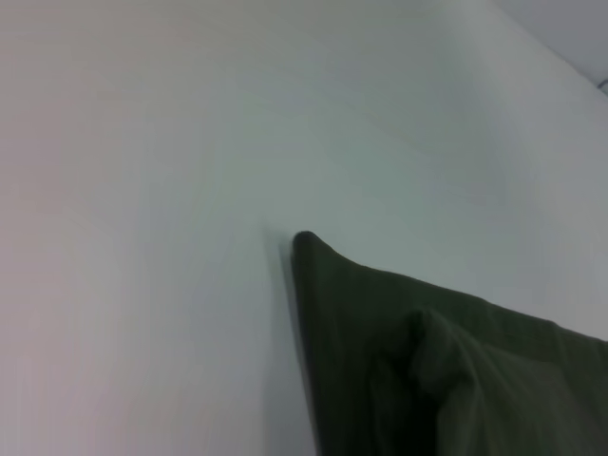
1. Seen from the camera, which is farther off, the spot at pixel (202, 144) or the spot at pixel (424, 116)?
The spot at pixel (424, 116)
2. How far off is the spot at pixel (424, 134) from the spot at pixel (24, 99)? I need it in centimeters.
Around 30.5 cm
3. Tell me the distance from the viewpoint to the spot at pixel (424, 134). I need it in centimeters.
Around 44.9 cm
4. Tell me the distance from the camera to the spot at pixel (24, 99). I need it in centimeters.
Around 22.1 cm
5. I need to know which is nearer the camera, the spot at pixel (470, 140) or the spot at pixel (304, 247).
The spot at pixel (304, 247)
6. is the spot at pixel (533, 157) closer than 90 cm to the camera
Yes
